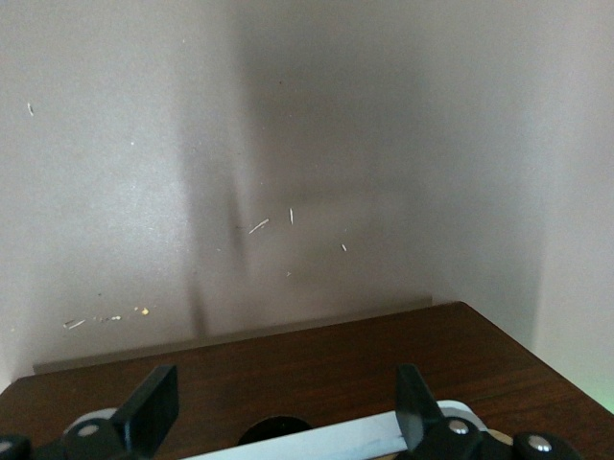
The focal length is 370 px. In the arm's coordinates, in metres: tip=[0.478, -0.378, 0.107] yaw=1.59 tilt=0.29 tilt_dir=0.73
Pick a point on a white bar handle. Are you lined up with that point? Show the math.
White bar handle: at (317, 443)
Spot straight below the gripper: (265, 273)
Gap right in the picture ≈ 0.010 m
Gap up in the picture ≈ -0.023 m
Picture right, in the arm's axes = (cos(yaw), sin(yaw)) = (cos(1.59), sin(1.59)) = (-0.019, 1.000)
Picture up, in the arm's axes = (-sin(yaw), cos(yaw)) = (-1.000, -0.019)
Move = gap right × picture right + gap up × picture up = 0.010 × (-0.019, 1.000) + (-0.023) × (-1.000, -0.019) = (0.023, 0.010) m
Target = tip + move = (0.478, -0.378) + (0.023, 0.010) = (0.501, -0.368) m
Distance to move = √(0.023² + 0.010²) = 0.025 m
Lined up (within 0.02 m)? 0.025 ≥ 0.02, so no
